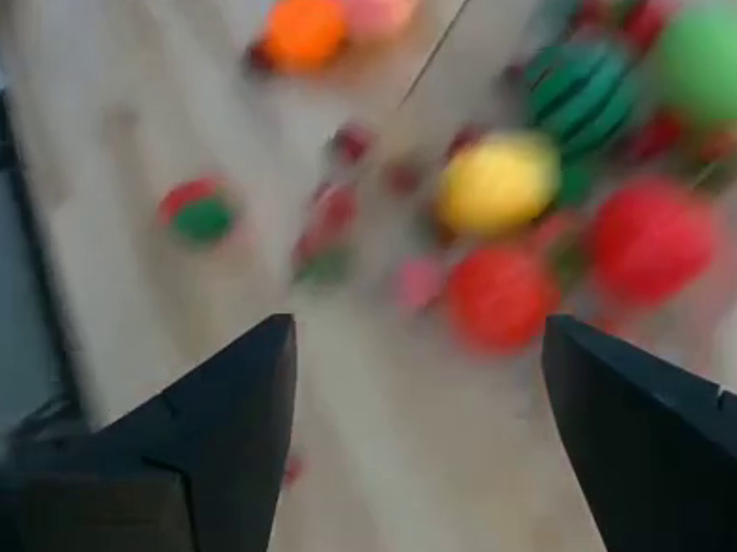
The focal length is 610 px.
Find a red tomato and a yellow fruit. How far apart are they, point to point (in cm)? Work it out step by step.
Red tomato: at (503, 295), depth ≈ 30.1 cm
Yellow fruit: at (499, 181), depth ≈ 31.7 cm
Offset across the image ≈ 5.8 cm
Depth offset = 31.7 - 30.1 = 1.6 cm
Total distance = √(offset across the image² + depth offset²) = √(5.8² + 1.6²) = 6.0 cm
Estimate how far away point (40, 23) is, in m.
0.504
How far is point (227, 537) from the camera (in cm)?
6.9
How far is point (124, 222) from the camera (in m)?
0.420
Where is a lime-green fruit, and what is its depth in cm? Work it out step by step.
Location: (721, 47)
Edges: (718, 2), (718, 126)
Apparent size = 126 - 2 = 124 px
Actual size ≈ 6.7 cm
Distance = focal length · actual size / apparent size = 610 · 6.7 / 124 = 33.0 cm
